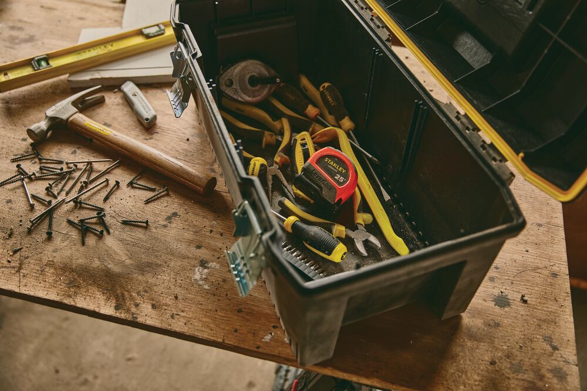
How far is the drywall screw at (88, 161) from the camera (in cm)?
116.6
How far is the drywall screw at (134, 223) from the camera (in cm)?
104.5
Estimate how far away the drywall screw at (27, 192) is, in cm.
108.7
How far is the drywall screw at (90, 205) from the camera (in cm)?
107.7
